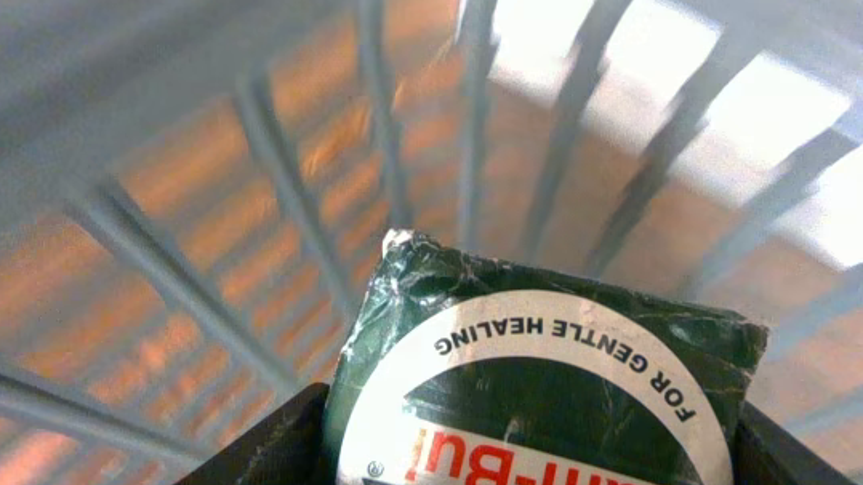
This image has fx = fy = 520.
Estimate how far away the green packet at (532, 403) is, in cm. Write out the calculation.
Physical size ≈ 5.8 cm
Edges: (338, 366), (731, 442)
Size in pixels = √((731 - 338)² + (442 - 366)²) = 400 px
Distance from the camera = focal length × physical size / size in pixels = 520 × 5.8 / 400 = 7.5 cm
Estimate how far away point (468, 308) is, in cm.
7.6
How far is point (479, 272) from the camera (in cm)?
7.7
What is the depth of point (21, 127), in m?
0.083
